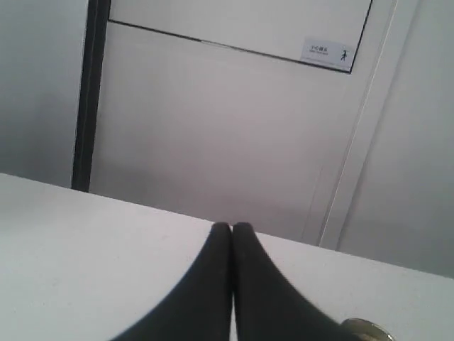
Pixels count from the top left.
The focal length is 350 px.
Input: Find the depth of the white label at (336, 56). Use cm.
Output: 100.9
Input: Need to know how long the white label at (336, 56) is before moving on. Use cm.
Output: 14.4
